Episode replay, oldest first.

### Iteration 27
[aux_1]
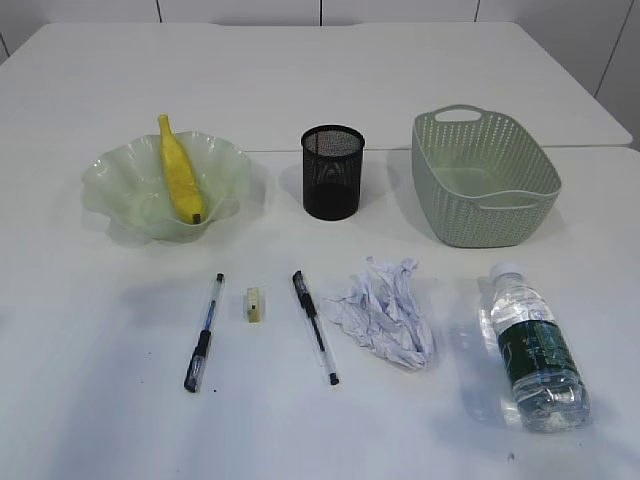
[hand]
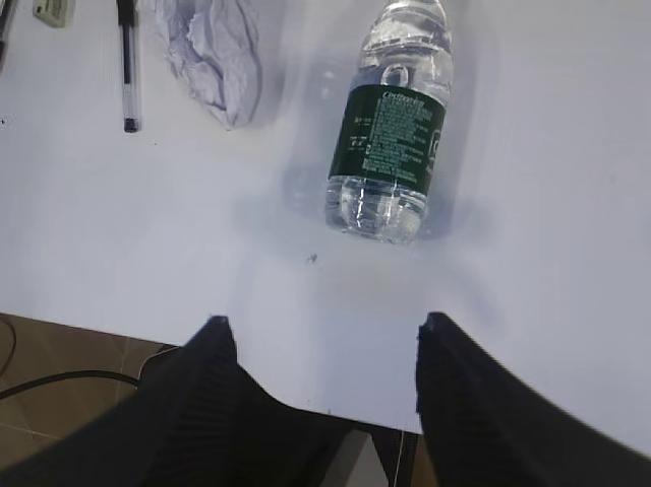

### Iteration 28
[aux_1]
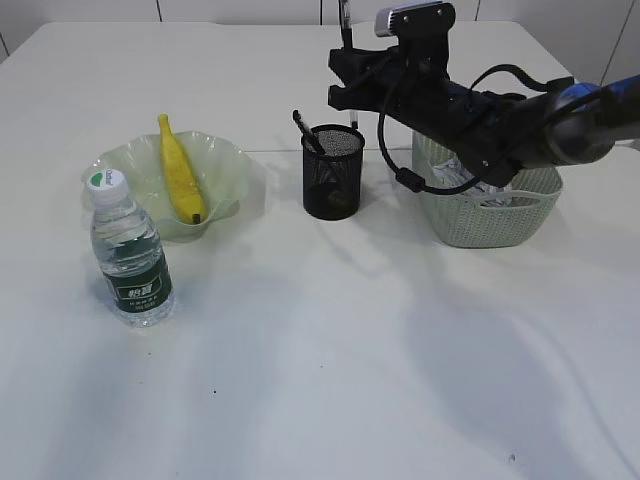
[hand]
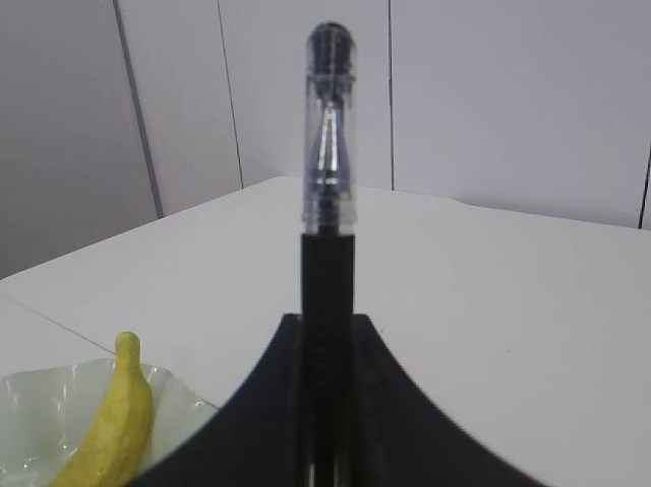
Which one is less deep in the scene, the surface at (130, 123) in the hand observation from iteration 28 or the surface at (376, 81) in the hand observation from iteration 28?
The surface at (376, 81) in the hand observation from iteration 28
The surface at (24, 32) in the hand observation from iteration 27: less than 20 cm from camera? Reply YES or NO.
NO
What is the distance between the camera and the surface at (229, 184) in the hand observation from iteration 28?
126.1 cm
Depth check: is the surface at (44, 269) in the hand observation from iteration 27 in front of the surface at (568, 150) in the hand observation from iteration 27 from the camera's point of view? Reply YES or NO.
NO
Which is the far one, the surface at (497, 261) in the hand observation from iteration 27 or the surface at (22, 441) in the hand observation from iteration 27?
The surface at (22, 441) in the hand observation from iteration 27
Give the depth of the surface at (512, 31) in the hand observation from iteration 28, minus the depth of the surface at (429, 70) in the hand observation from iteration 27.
46.0 cm
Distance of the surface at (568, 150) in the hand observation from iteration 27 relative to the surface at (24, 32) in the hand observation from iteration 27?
41.9 cm
